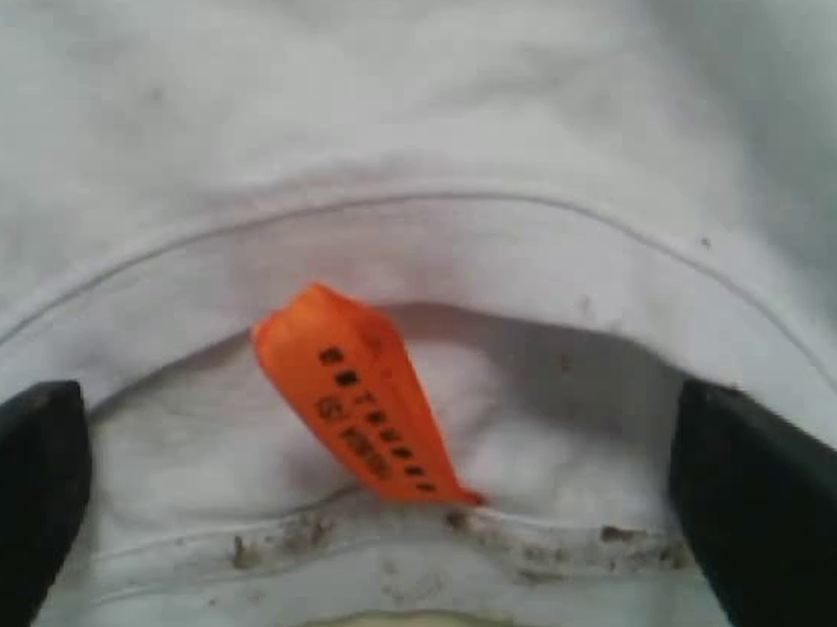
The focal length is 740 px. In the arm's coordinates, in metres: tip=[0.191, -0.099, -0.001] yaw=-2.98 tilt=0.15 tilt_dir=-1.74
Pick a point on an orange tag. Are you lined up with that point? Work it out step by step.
Orange tag: pixel (365, 414)
Spot straight below the gripper: (387, 434)
Offset right in the picture ~ -0.004 m
Offset up in the picture ~ 0.014 m
Picture right, in the arm's axes = (cos(yaw), sin(yaw)) = (cos(-2.98), sin(-2.98)) = (-0.987, -0.161)
Picture up, in the arm's axes = (-sin(yaw), cos(yaw)) = (0.161, -0.987)
Move = offset right * picture right + offset up * picture up = -0.004 * (-0.987, -0.161) + 0.014 * (0.161, -0.987) = (0.006, -0.013) m
New position = tip + move = (0.191, -0.099) + (0.006, -0.013) = (0.197, -0.112) m
Length of the move = sqrt(0.006**2 + (-0.013)**2) = 0.014 m
Lined up (within 0.02 m)? 0.014 < 0.02, so yes
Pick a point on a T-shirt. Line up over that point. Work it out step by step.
T-shirt: pixel (559, 134)
Spot straight below the gripper: (387, 434)
Offset right in the picture ~ 0.027 m
Offset up in the picture ~ 0.047 m
Picture right, in the arm's axes = (cos(yaw), sin(yaw)) = (cos(-2.98), sin(-2.98)) = (-0.987, -0.161)
Picture up, in the arm's axes = (-sin(yaw), cos(yaw)) = (0.161, -0.987)
Move = offset right * picture right + offset up * picture up = 0.027 * (-0.987, -0.161) + 0.047 * (0.161, -0.987) = (-0.019, -0.051) m
New position = tip + move = (0.191, -0.099) + (-0.019, -0.051) = (0.172, -0.150) m
Length of the move = sqrt((-0.019)**2 + (-0.051)**2) = 0.054 m
Lined up before the move (within 0.02 m)? 0.054 >= 0.02, so no
